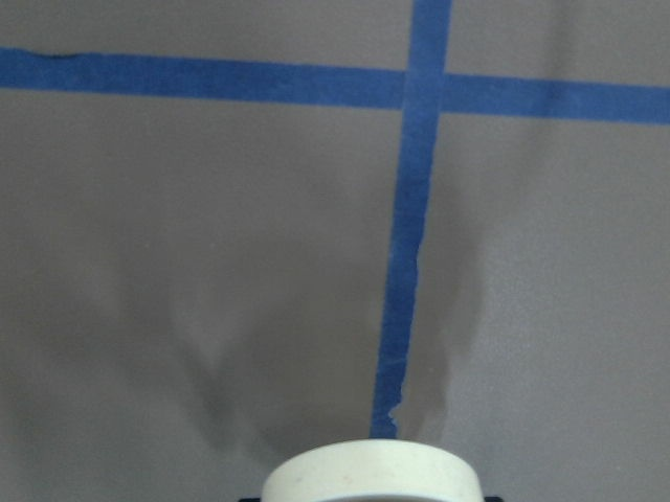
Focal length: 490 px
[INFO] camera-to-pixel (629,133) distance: 13.4 cm.
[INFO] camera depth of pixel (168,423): 16.4 cm.
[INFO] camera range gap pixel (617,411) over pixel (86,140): 3.6 cm.
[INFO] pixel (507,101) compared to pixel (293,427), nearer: Pixel (507,101).
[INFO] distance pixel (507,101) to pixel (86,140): 11.3 cm.
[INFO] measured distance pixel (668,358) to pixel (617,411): 2.5 cm.
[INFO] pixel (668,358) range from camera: 16.0 cm.
